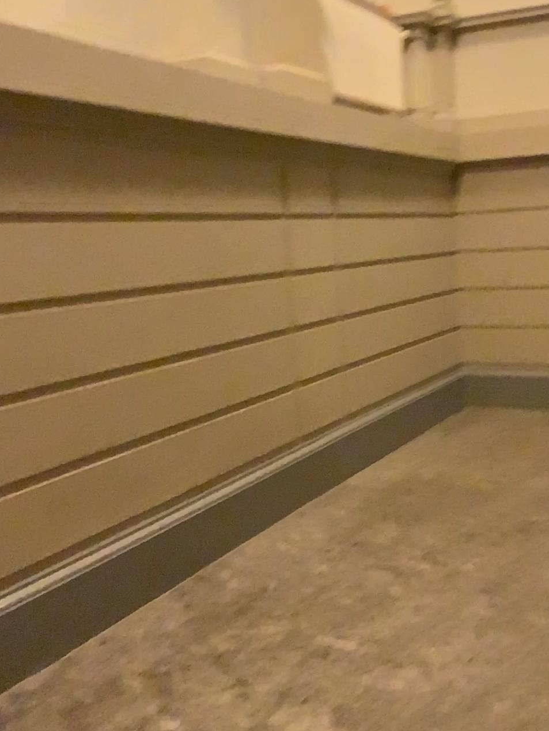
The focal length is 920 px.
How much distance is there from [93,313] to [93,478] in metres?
0.63

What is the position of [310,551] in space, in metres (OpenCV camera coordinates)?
(0.16, 0.85, 4.23)

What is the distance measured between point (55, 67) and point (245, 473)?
7.13ft

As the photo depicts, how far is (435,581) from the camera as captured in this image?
3.76 m

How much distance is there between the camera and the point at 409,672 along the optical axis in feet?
9.89

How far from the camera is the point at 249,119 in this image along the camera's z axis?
4.36 m

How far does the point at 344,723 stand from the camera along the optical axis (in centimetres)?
272

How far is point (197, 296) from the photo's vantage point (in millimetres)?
4208

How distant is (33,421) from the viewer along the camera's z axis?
329 centimetres

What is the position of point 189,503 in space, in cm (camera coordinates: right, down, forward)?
(-38, 62, 416)

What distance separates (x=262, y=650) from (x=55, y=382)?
1.21 meters

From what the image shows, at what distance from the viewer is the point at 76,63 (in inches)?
131

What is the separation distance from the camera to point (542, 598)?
3486 millimetres

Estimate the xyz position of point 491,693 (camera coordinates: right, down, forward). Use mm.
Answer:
(663, 1003, 2824)

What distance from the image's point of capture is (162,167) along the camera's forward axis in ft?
12.9
